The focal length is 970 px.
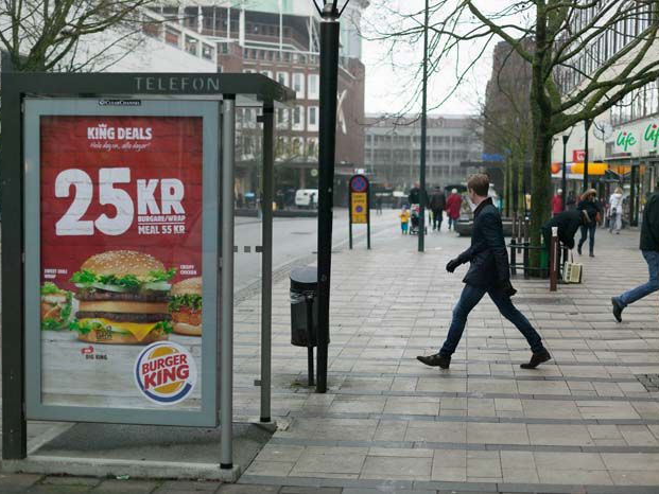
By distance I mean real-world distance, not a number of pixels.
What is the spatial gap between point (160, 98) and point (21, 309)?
5.01 ft

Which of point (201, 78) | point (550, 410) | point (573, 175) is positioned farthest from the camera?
point (573, 175)

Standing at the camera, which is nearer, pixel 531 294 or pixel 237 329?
pixel 237 329

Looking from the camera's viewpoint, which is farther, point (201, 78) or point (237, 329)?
point (237, 329)

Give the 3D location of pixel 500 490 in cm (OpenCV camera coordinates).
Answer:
(96, 137, 548)

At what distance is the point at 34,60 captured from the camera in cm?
2713

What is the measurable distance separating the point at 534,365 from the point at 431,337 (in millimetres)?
2357

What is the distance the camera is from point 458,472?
5840mm

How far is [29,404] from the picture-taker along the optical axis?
5973 mm

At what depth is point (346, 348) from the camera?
1044cm

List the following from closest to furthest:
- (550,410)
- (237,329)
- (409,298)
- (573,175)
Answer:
(550,410)
(237,329)
(409,298)
(573,175)

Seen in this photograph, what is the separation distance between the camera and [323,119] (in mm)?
7790

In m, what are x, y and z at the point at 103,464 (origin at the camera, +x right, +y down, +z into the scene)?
(-1.36, 1.31, 5.88)

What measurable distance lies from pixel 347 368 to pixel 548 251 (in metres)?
10.1

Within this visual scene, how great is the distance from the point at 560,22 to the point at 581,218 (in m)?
3.58

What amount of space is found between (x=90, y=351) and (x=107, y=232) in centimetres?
74

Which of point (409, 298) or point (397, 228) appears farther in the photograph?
point (397, 228)

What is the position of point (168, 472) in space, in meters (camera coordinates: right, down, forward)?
(-0.96, 1.34, 5.80)

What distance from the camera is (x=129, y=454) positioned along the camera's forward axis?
6158 mm

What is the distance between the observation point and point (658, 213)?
37.0ft

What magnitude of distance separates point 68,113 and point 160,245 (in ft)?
3.18

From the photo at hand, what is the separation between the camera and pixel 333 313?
1349cm

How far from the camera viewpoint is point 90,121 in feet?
19.2
